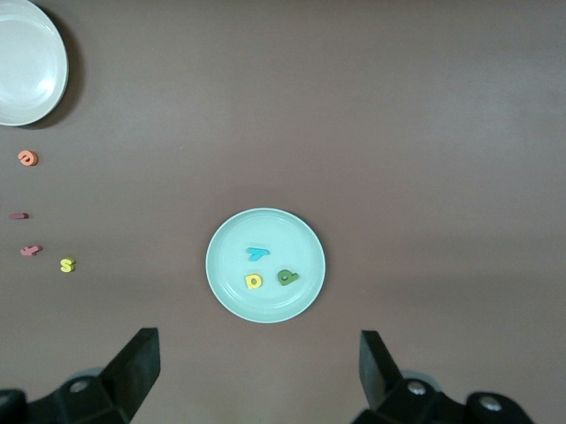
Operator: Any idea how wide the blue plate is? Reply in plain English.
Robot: It's about 0.198 meters across.
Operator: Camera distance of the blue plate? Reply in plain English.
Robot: 0.587 meters.
